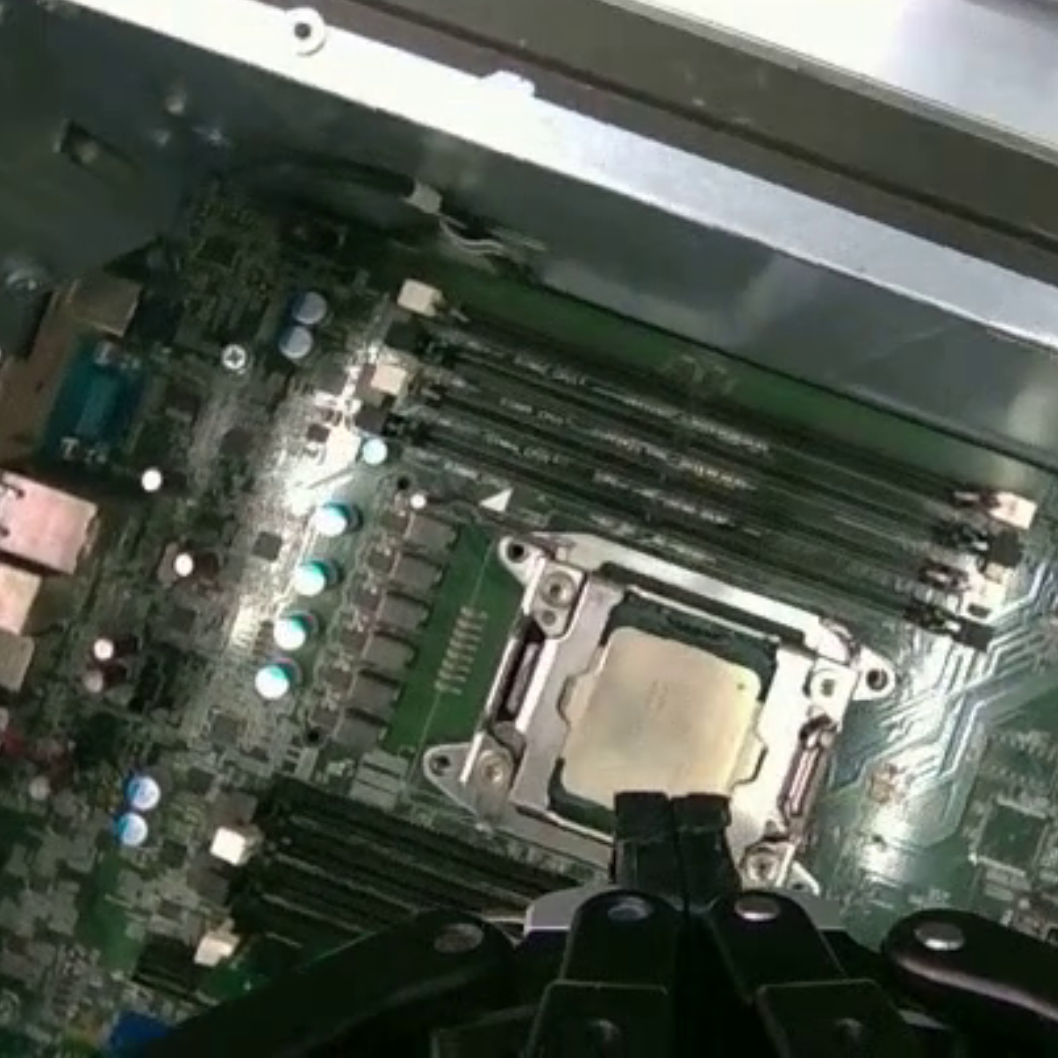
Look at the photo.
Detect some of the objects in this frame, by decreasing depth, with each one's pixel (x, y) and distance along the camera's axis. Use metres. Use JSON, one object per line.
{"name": "silver round metal object", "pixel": [296, 343], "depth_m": 0.251}
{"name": "silver round metal object", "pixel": [759, 864], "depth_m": 0.249}
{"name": "silver round metal object", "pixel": [22, 275], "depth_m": 0.189}
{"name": "silver round metal object", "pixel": [759, 906], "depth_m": 0.115}
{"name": "silver round metal object", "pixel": [935, 935], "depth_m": 0.107}
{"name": "silver round metal object", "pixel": [459, 938], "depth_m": 0.105}

